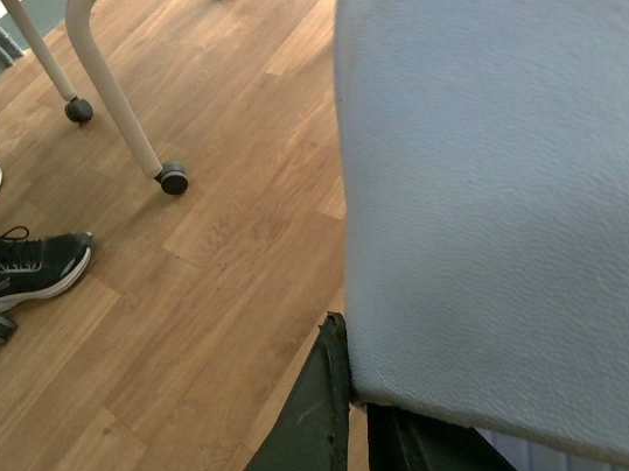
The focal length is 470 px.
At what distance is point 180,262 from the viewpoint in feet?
2.606

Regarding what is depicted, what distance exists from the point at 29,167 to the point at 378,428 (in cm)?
126.6

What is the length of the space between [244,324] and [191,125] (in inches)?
19.35

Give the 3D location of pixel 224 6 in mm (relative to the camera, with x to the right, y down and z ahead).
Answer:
(-233, -595, 1190)

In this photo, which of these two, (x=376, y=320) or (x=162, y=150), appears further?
(x=162, y=150)

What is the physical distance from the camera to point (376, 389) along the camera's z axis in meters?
0.073

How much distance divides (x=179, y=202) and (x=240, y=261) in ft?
0.685

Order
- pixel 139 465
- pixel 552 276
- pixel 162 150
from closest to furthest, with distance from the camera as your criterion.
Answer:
1. pixel 552 276
2. pixel 139 465
3. pixel 162 150

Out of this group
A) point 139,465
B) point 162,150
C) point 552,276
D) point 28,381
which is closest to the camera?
point 552,276

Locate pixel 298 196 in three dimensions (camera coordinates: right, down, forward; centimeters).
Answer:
(-2.8, -6.5, 77.9)

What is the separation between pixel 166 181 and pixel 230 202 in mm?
129

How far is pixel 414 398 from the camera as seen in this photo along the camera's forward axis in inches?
2.71

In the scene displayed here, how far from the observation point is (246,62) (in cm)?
102.6

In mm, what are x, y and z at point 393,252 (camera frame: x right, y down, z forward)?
(12, 3, 72)

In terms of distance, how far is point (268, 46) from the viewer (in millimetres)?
1029

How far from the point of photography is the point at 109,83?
0.704 meters

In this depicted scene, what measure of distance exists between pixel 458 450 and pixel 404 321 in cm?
1.9

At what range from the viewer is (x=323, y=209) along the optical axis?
0.748 m

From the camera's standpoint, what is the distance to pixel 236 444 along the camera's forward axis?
1.964 ft

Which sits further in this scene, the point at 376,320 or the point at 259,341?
the point at 259,341

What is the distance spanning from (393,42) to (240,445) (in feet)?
2.005

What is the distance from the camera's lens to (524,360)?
6.1 centimetres

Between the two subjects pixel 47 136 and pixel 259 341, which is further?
pixel 47 136
